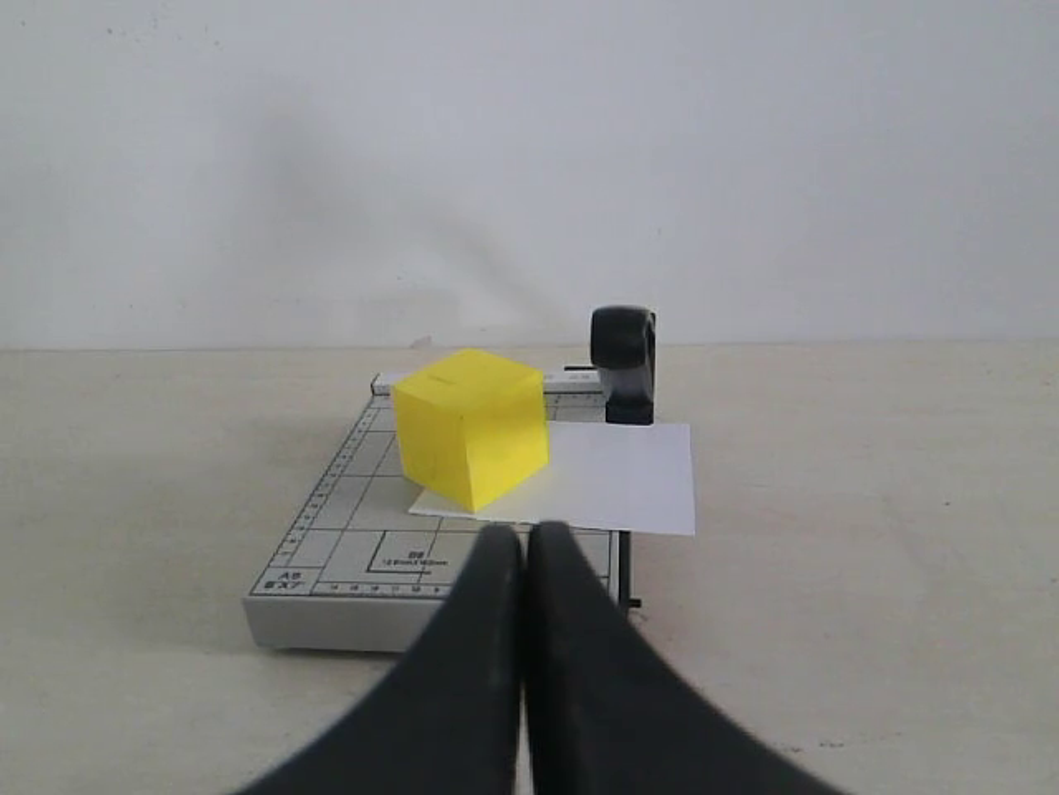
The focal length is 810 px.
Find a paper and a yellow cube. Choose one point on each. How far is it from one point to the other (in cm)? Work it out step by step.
Paper: pixel (613, 476), depth ≈ 45.0 cm
Yellow cube: pixel (469, 413), depth ≈ 41.0 cm
Offset in the image plane ≈ 8.5 cm
Depth offset = 45.0 - 41.0 = 4.0 cm
Distance = sqrt(offset in the image plane^2 + depth offset^2) = sqrt(8.5^2 + 4.0^2) = 9.4 cm
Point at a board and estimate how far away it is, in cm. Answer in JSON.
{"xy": [358, 575], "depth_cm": 39.4}
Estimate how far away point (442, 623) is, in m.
0.087
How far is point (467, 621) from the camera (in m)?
0.088
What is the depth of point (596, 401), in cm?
52.8
